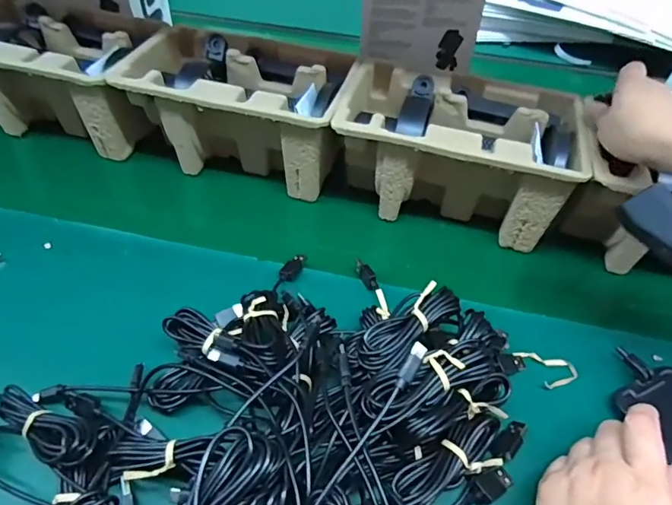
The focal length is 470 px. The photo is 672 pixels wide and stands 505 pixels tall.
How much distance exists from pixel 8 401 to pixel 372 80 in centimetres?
43.4

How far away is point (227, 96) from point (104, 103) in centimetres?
14.4

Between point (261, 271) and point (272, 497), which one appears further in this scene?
point (261, 271)

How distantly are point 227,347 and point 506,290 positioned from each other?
290 mm

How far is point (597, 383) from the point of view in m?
0.362

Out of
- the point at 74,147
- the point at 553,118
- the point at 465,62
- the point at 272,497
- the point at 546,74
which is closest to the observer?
the point at 272,497

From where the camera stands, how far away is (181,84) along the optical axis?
1.570 ft

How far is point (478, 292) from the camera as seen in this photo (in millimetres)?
479

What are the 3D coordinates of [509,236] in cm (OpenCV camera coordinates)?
(17.0, -1.6, 46.0)

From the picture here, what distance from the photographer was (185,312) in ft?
1.153

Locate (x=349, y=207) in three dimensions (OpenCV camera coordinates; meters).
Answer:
(0.014, -0.048, 0.503)

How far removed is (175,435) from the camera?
326 millimetres

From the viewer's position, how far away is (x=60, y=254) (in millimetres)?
438

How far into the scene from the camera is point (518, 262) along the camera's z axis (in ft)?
1.547

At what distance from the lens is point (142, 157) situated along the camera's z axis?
1.793 ft

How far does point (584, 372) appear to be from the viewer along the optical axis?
0.370 metres

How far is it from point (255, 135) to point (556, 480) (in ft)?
1.303

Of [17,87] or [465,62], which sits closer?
[17,87]

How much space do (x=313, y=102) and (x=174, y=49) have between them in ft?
0.642

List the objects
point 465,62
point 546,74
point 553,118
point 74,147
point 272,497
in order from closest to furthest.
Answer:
1. point 272,497
2. point 553,118
3. point 74,147
4. point 465,62
5. point 546,74

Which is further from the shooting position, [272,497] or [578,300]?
[578,300]

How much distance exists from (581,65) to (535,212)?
454mm

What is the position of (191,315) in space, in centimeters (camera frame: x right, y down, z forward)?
(-10.8, 4.7, 35.1)
